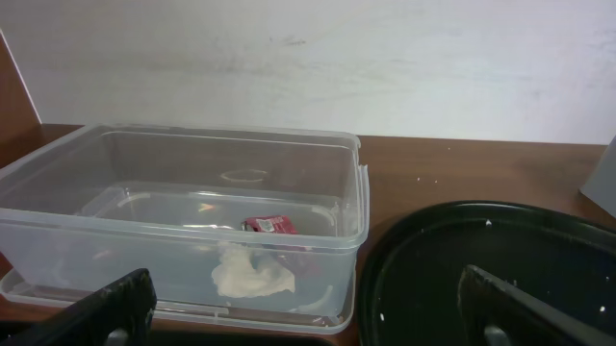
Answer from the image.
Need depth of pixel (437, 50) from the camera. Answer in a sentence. The distance from the camera to pixel (437, 50) is 21.4in.
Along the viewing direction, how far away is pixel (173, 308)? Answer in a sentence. Seen from the camera, pixel (173, 308) lies at a depth of 10.6in.
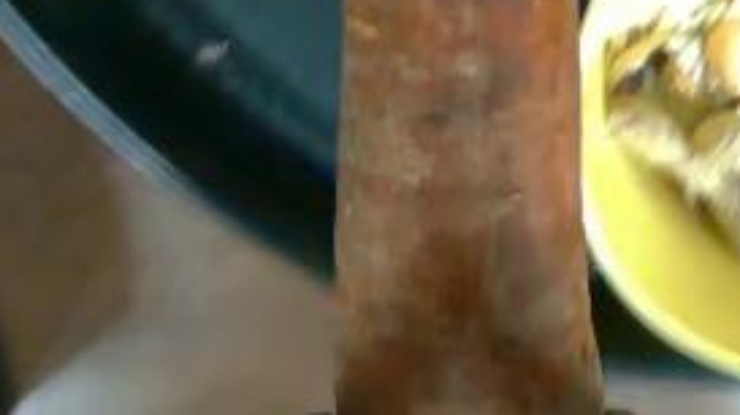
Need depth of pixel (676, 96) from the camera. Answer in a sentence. The distance from the camera to pixel (676, 96) is 6.8in.
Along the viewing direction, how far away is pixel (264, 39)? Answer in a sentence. Seen from the camera, pixel (264, 39) lies at a depth of 7.5in.
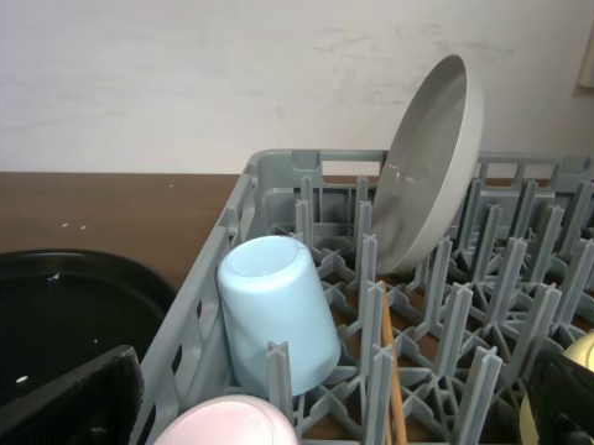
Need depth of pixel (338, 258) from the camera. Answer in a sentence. The distance from the camera to pixel (338, 258) is 15.4in.
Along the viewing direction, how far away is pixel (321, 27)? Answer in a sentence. Seen from the camera, pixel (321, 27) lies at a depth of 20.6in.
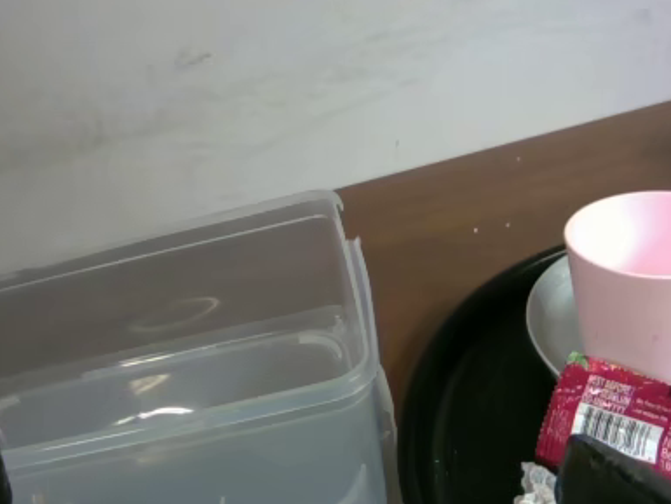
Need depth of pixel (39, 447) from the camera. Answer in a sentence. The distance from the camera to pixel (39, 447) is 8.5in.
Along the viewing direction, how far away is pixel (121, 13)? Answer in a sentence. Seen from the camera, pixel (121, 13) lies at a depth of 20.5in.
